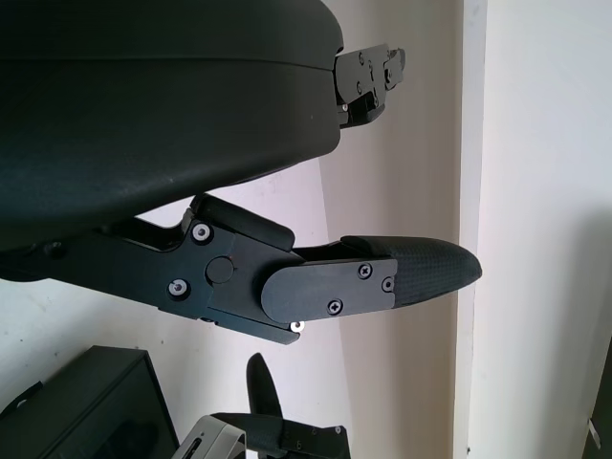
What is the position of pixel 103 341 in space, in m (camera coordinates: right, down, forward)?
(-0.100, 0.057, 0.184)

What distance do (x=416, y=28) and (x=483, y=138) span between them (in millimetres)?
153

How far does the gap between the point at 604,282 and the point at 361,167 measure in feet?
1.214

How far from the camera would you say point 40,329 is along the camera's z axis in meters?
0.156

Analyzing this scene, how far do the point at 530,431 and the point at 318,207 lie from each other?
0.565 meters

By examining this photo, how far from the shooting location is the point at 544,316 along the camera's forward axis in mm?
547

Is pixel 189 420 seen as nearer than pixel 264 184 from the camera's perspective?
Yes

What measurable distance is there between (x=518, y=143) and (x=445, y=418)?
482 mm

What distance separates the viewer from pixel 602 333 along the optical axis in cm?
54.2

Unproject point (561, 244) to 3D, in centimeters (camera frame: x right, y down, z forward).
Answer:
(34.1, 2.4, 49.5)

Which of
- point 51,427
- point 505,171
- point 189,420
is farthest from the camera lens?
point 505,171

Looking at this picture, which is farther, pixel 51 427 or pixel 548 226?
pixel 548 226

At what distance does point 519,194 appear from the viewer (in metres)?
0.477

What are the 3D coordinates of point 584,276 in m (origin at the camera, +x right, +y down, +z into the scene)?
(0.383, 0.069, 0.509)

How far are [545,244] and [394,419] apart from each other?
407 mm

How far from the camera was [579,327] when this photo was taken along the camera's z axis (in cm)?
54.5

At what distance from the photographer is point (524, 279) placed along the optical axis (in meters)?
0.527

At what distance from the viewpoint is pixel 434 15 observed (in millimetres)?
394

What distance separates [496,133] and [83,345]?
1.529ft

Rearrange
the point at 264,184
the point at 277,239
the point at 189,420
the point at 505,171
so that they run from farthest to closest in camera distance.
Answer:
the point at 505,171 > the point at 264,184 > the point at 189,420 > the point at 277,239

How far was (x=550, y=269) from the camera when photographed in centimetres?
51.4

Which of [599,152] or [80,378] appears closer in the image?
[80,378]

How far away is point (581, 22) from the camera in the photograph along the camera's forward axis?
15.37 inches
